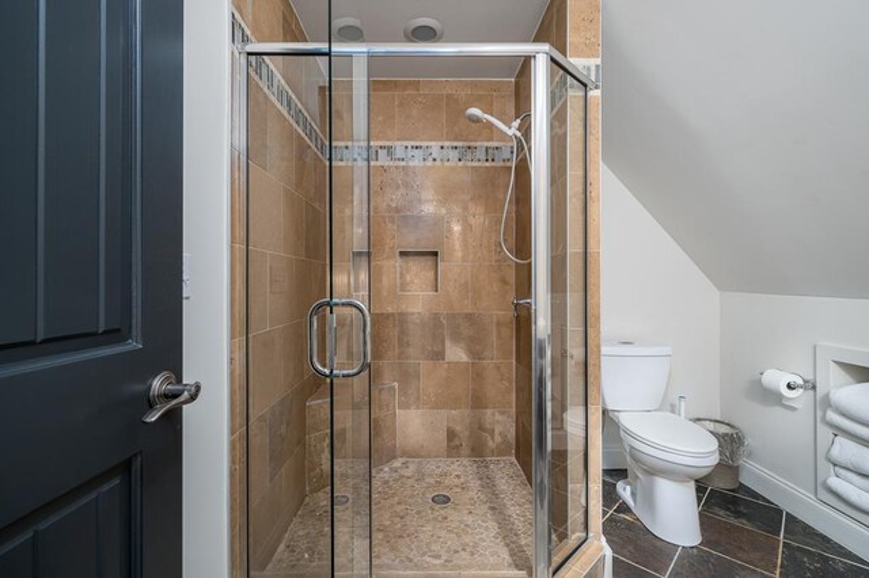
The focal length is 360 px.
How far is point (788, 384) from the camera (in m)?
1.717
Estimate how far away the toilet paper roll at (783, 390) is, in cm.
177.0
